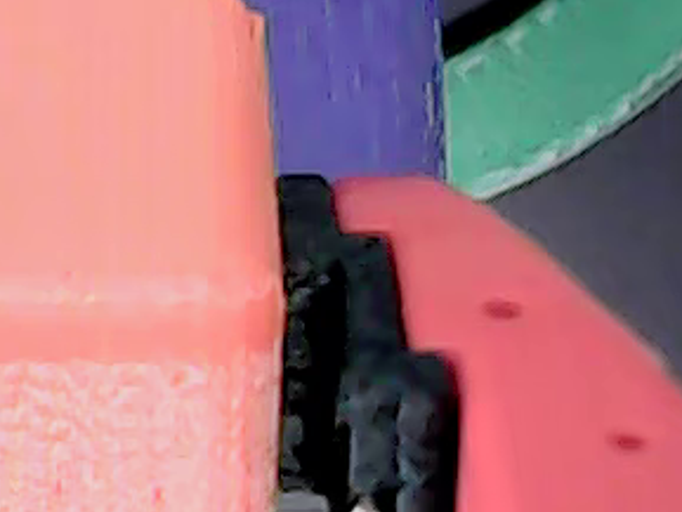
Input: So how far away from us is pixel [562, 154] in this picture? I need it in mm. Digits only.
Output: 144
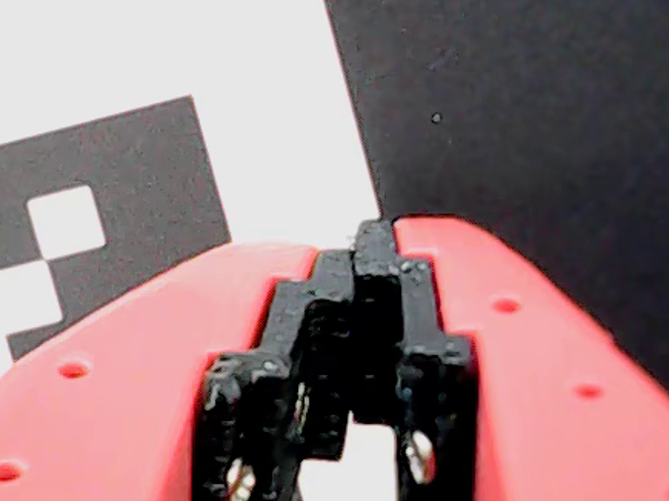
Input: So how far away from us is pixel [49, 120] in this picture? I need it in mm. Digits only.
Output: 93
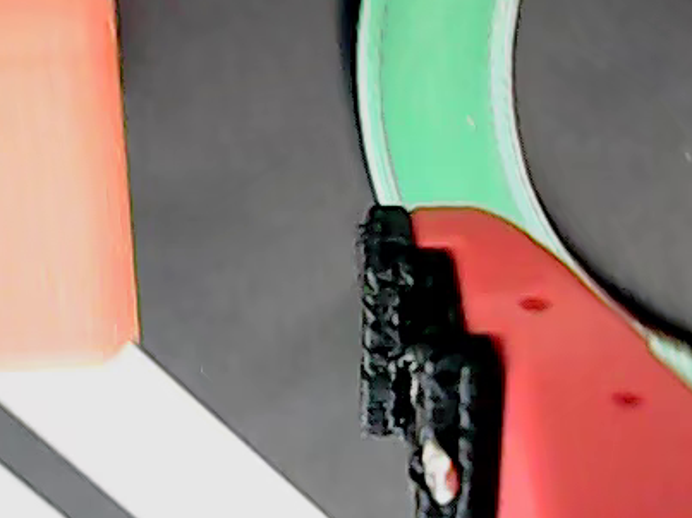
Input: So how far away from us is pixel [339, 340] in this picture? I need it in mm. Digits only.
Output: 90
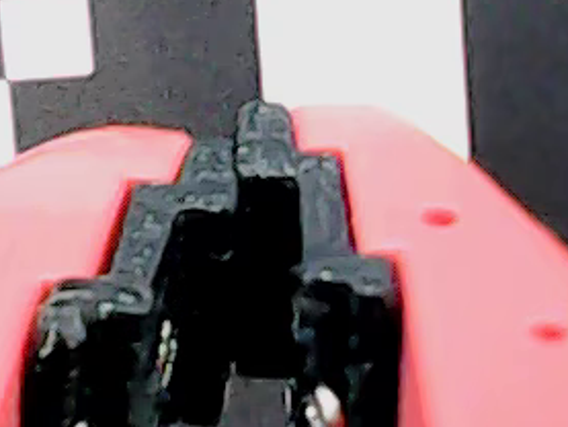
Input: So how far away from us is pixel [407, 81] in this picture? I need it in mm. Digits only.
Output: 91
